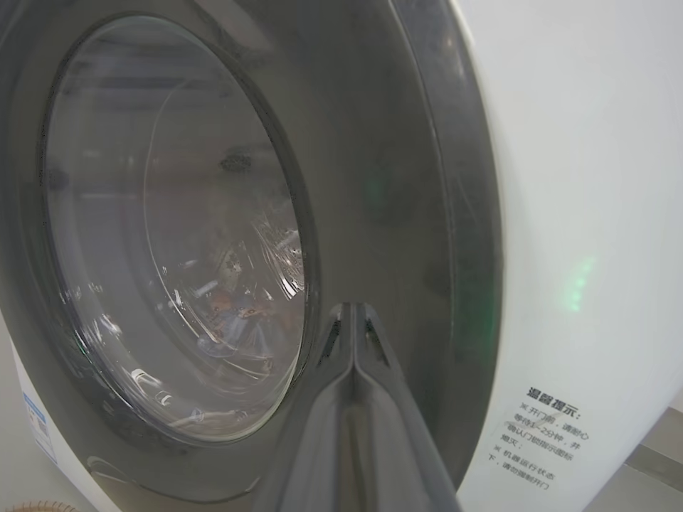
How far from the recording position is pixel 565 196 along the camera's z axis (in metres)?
0.109

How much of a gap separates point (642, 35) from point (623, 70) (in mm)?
10

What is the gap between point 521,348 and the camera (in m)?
0.124

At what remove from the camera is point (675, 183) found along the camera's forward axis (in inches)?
3.81

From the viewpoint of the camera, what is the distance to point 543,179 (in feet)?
0.364

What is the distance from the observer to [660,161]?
0.097m

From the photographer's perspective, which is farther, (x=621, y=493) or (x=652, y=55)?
(x=621, y=493)

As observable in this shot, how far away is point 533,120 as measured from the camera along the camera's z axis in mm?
109

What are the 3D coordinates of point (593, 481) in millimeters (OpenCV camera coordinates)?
(94, 84, 126)

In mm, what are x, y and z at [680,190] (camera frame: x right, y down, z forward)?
(97, -19, 97)

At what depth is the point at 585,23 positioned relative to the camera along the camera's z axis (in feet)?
0.323

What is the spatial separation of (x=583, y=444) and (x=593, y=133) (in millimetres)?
107

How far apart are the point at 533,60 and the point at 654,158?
46 mm

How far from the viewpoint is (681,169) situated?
0.096 meters

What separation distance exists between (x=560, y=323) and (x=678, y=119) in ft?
0.226

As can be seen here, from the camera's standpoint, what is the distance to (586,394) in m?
0.118

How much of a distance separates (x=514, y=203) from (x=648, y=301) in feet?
0.165

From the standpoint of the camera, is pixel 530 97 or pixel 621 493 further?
pixel 621 493

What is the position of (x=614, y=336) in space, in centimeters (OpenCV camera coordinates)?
(8.9, 2.6, 11.1)

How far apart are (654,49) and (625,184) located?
3.8 centimetres
